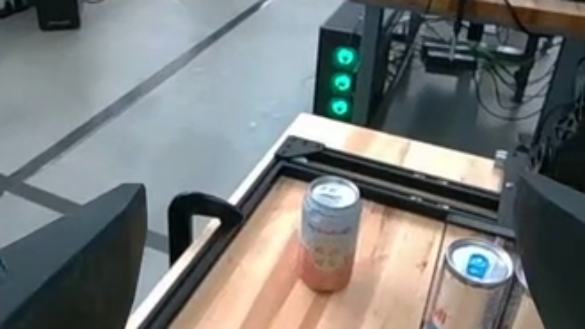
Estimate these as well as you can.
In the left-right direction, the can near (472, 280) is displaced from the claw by 15.0 centimetres right.
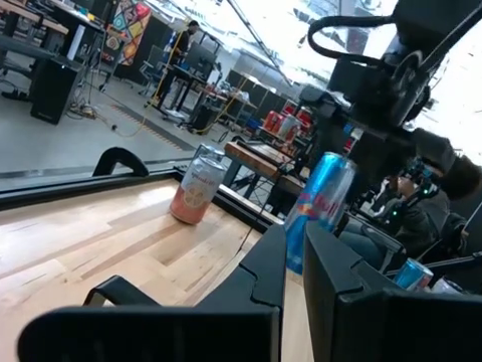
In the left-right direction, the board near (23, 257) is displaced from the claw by 25.6 centimetres left.
